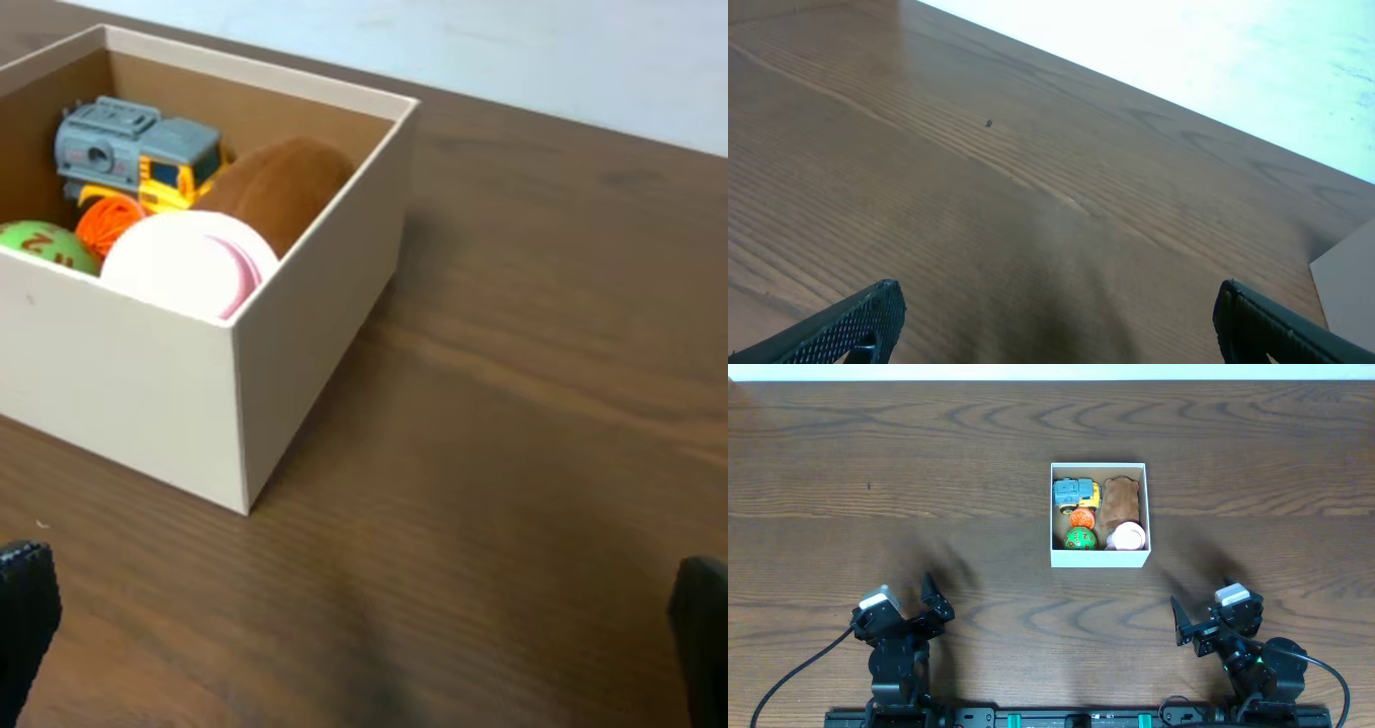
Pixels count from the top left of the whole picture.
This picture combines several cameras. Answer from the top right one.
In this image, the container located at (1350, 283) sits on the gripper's right.
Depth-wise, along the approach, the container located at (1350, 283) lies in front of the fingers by 156 millimeters.
